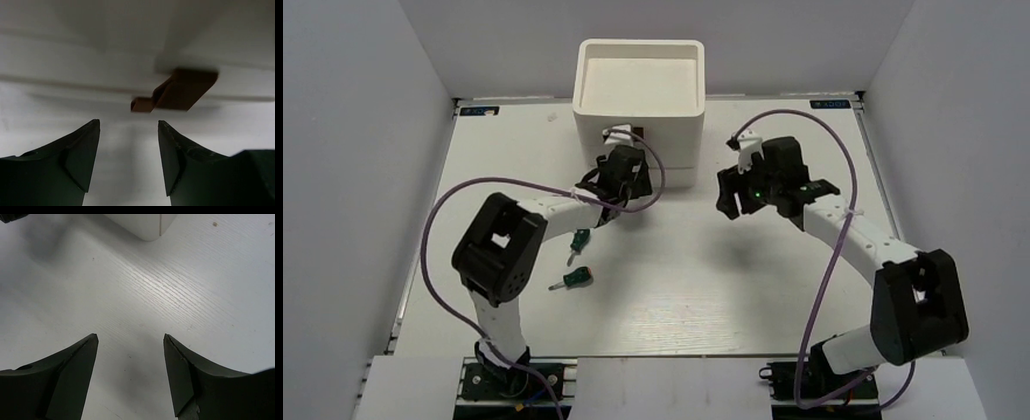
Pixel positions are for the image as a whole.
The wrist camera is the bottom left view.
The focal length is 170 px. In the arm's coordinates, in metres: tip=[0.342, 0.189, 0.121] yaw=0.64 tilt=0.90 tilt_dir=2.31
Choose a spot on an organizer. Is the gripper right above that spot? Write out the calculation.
Organizer: pixel (145, 226)
Spot straight below the gripper: (142, 330)
Error right in the picture: about 0.008 m
Error up in the picture: about 0.135 m
Picture right, in the arm's axes = (cos(yaw), sin(yaw)) = (cos(0.64), sin(0.64)) = (0.802, 0.597)
Picture up, in the arm's axes = (-sin(yaw), cos(yaw)) = (-0.597, 0.802)
Move = error right * picture right + error up * picture up = 0.008 * (0.802, 0.597) + 0.135 * (-0.597, 0.802) = (-0.074, 0.113) m
Goal = tip + move = (0.342, 0.189) + (-0.074, 0.113) = (0.268, 0.302) m
Distance to move = sqrt((-0.074)^2 + 0.113^2) = 0.135 m
Lined up (within 0.02 m)? 0.135 >= 0.02, so no
